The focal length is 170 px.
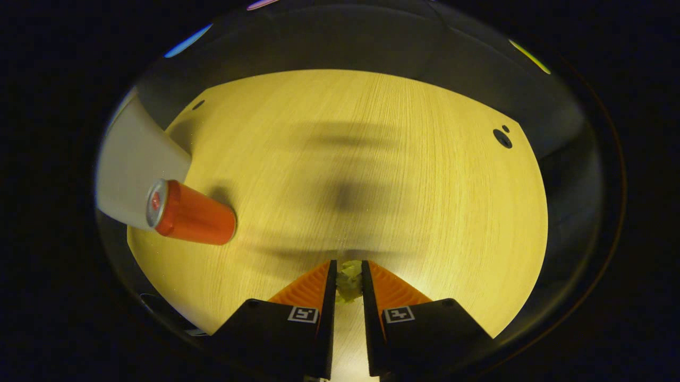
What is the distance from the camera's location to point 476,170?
0.711 ft

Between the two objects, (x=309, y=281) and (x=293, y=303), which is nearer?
(x=293, y=303)

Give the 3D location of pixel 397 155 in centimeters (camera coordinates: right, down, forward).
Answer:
(8.2, -6.5, 23.1)

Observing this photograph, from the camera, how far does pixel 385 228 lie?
199 millimetres

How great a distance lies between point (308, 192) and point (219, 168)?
0.595ft

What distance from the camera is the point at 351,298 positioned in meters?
0.113

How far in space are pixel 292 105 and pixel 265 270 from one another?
0.326m

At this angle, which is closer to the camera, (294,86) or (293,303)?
(293,303)

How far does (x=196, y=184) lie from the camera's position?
237 mm

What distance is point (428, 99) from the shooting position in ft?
0.902

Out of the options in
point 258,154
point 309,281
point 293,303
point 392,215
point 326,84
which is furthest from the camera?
point 326,84

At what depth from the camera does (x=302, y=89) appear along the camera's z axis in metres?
0.304

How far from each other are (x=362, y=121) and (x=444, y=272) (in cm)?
28.5

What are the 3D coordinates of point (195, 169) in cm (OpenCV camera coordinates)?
(-29.6, -6.0, 24.9)

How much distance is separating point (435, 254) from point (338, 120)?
27.1cm

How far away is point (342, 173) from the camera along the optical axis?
8.88 inches

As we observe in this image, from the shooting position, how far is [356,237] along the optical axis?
0.197m

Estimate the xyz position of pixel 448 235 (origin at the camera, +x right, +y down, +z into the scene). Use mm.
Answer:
(142, 61, 189)

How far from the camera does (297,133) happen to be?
0.255 meters

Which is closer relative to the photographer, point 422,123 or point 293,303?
point 293,303

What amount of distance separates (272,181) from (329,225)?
0.358 ft

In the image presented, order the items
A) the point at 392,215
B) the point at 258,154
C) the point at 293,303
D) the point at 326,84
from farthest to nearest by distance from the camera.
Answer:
the point at 326,84 > the point at 258,154 > the point at 392,215 > the point at 293,303

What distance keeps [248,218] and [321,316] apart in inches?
7.56
